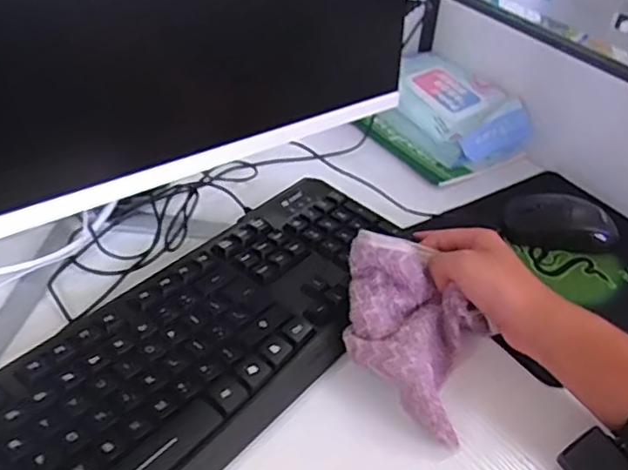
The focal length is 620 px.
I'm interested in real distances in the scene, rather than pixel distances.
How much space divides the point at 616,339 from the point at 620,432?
0.060m

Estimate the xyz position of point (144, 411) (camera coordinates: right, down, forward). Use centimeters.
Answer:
(-10.5, 11.0, 39.0)

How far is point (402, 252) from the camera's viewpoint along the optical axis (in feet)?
1.505

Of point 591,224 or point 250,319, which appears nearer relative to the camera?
point 250,319

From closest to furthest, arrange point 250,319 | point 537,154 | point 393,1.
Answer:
point 250,319 < point 393,1 < point 537,154

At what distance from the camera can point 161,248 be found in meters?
0.548

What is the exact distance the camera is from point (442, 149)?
664 millimetres

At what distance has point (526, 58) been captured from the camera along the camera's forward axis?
26.36 inches

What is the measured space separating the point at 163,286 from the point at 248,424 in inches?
5.12

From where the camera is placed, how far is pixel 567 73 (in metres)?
0.623

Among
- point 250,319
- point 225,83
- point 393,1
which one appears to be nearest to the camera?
point 250,319

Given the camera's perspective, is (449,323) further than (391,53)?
No

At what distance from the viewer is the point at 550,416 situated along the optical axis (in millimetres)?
449

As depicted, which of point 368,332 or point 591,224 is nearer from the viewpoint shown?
point 368,332

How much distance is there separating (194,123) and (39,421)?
531mm

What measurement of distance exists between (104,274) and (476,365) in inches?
12.11

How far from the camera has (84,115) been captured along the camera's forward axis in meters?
0.843

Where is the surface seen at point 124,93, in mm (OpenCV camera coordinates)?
(-244, -183, 833)

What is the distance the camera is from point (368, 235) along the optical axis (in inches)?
18.17

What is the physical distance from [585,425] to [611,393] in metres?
0.054

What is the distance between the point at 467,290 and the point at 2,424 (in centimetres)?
31.0

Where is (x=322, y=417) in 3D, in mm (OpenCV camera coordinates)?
(6, 123, 415)

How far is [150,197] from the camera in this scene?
58.3cm
